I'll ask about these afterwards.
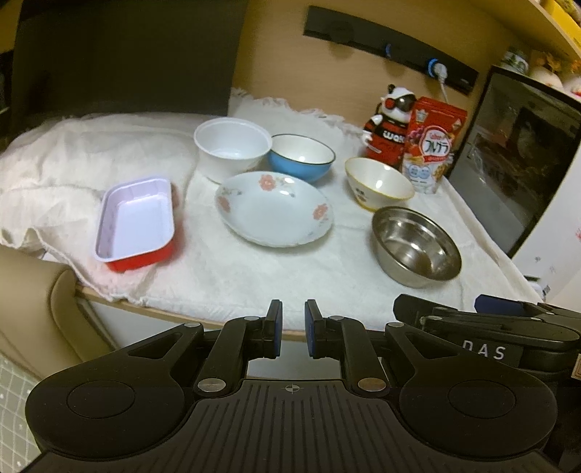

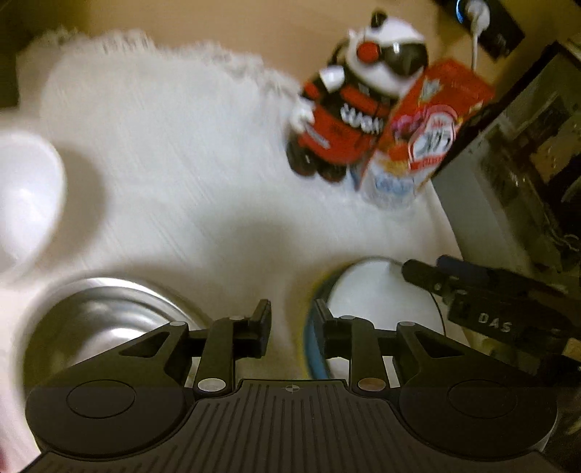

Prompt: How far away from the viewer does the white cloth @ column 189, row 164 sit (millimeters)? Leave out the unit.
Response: 294

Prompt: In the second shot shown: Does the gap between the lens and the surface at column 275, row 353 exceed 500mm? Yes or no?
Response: No

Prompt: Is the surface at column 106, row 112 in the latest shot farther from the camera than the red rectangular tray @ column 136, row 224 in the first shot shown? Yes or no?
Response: No

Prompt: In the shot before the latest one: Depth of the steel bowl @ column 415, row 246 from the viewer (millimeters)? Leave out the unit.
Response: 462

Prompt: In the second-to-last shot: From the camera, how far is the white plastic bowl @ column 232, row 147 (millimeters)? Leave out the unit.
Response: 546

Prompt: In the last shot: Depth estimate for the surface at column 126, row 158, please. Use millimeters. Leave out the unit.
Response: 259

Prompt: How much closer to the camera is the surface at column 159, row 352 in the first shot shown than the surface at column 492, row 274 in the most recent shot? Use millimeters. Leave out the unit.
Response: 114

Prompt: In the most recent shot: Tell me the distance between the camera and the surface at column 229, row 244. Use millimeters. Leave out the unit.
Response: 278

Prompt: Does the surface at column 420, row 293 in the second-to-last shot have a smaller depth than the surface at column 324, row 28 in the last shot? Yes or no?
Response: No

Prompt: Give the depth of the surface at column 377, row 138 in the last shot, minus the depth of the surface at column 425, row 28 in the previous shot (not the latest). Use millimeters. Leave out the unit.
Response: -174

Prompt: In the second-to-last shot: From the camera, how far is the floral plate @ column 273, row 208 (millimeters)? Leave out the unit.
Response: 461

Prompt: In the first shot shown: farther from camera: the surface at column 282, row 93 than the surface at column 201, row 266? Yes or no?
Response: Yes

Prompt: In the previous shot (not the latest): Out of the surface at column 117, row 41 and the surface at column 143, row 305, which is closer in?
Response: surface at column 143, row 305

